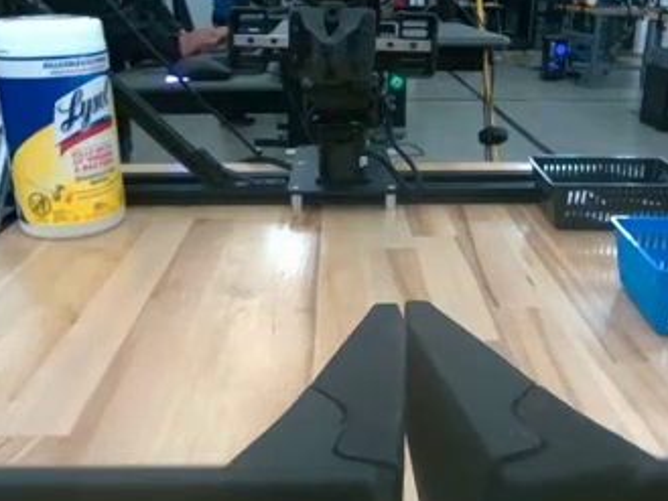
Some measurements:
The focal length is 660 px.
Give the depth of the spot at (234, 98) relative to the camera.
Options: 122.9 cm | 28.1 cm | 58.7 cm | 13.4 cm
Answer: 122.9 cm
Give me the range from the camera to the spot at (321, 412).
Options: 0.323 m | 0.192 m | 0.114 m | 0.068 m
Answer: 0.068 m
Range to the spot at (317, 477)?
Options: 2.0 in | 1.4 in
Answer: 1.4 in
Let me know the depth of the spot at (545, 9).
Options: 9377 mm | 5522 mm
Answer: 5522 mm
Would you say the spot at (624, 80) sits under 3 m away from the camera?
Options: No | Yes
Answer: No
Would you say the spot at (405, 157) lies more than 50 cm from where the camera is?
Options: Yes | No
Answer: Yes
